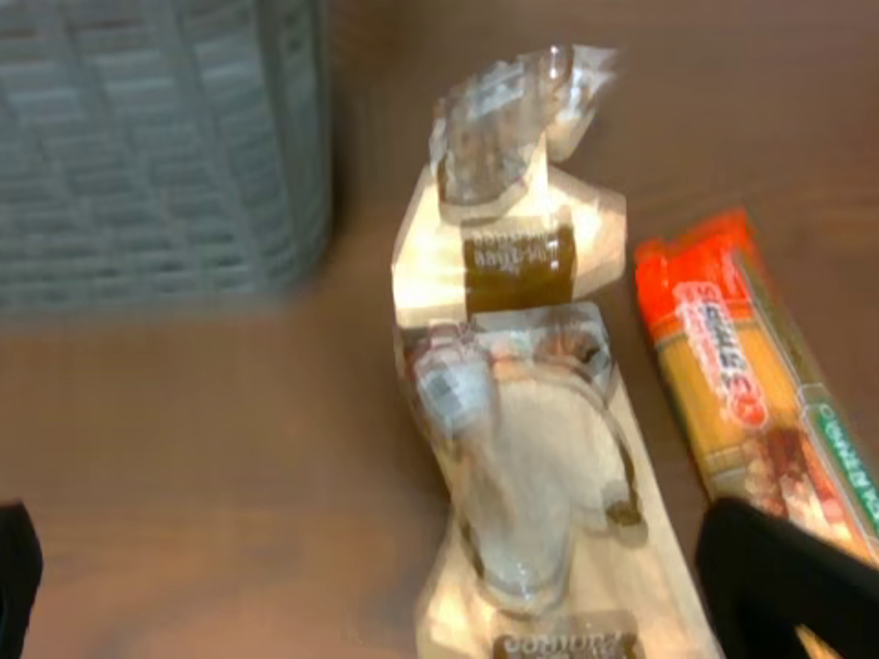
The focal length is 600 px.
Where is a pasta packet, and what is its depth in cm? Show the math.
Position in the image: (773, 447)
Edge pixels: (699, 466), (833, 397)
Span in the image = √((833 - 699)² + (466 - 397)²) = 151 px
Physical span ≈ 7.8 cm
Depth = focal length × physical span / span in the image = 600 × 7.8 / 151 = 31.0 cm
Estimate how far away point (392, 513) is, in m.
0.317
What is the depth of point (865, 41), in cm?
49.8
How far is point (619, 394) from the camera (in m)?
0.346
